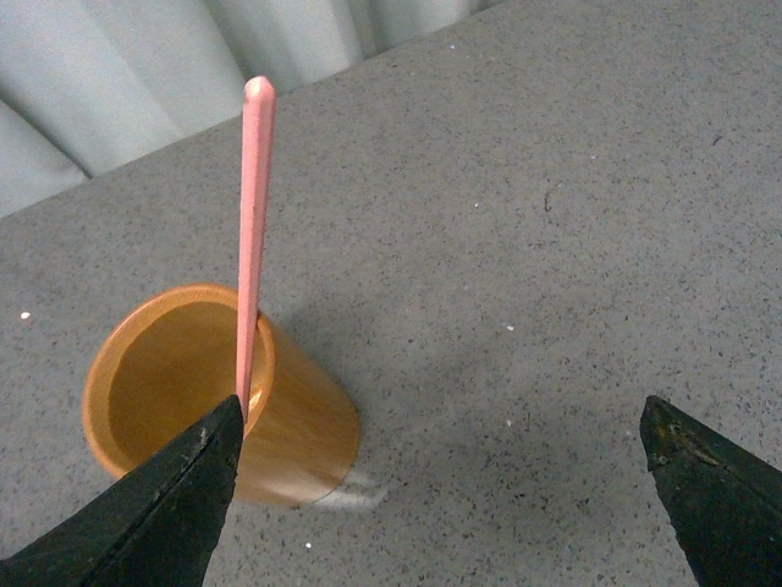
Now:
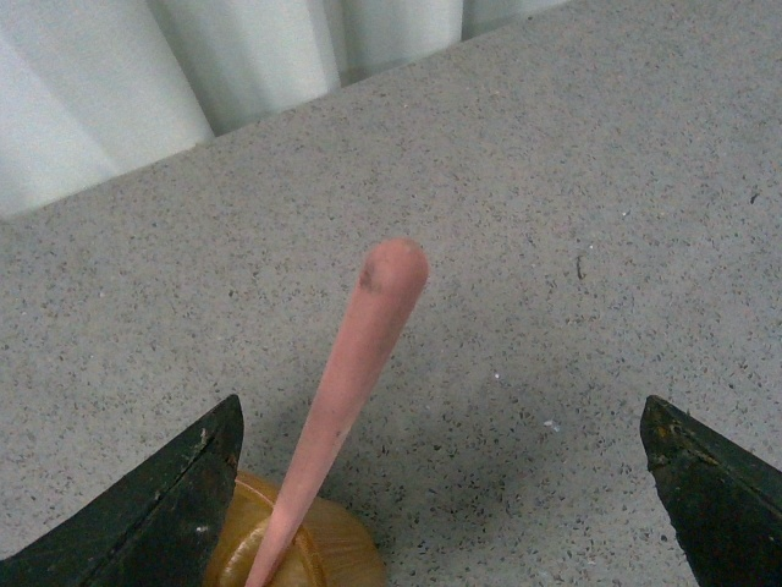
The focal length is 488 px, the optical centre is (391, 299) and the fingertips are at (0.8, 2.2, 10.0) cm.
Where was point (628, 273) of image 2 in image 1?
[589, 206]
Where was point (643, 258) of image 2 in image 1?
[604, 194]
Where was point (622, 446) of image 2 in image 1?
[565, 344]
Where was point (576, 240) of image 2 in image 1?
[546, 179]
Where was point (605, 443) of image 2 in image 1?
[550, 340]
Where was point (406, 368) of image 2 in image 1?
[392, 281]
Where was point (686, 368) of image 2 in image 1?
[629, 283]
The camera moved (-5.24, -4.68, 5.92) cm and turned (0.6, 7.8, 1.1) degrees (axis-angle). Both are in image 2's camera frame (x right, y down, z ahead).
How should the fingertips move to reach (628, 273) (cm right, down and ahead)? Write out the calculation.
Same point in image 1: (589, 206)
Lens distortion: small
With the camera's turn undone = (589, 206) rotated by (-0.6, -7.8, -1.1) degrees = (513, 212)
Parallax in x = 513 − 628 = -115 px
Pixels from centre = 513 − 391 = 122 px
Depth = (focal length × move right − pixels from centre × move ahead) / parallax = (488 × (-5.24) − 122 × 5.92) / (-115) = (-2557.12 − 722.24) / (-115) = -3279.36 / (-115) = 28.5 cm
Right of the camera ≈ 14.0 cm
Down from the camera ≈ -1.5 cm
Offset = (right, down, depth) − fingertips = (14.0, -1.5, 28.5) − (0.8, 2.2, 10.0) = (13.2, -3.7, 18.5) cm
Between the fingers? no
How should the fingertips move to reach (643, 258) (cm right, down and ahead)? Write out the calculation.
Same point in image 1: (604, 194)
Lens distortion: small
With the camera's turn undone = (604, 194) rotated by (-0.6, -7.8, -1.1) degrees = (527, 201)
Parallax in x = 527 − 643 = -116 px
Pixels from centre = 527 − 391 = 136 px
Depth = (focal length × move right − pixels from centre × move ahead) / parallax = (488 × (-5.24) − 136 × 5.92) / (-116) = (-2557.12 − 805.12) / (-116) = -3362.24 / (-116) = 29.0 cm
Right of the camera = (x − centre x) × depth / focal length = (643 − 391) × 29.0 / 488 = 15.0 cm
Down from the camera = (y − centre y) × depth / focal length = (258 − 299) × 29.0 / 488 = -2.4 cm
Offset = (right, down, depth) − fingertips = (15.0, -2.4, 29.0) − (0.8, 2.2, 10.0) = (14.2, -4.6, 19.0) cm
Between the fingers? no
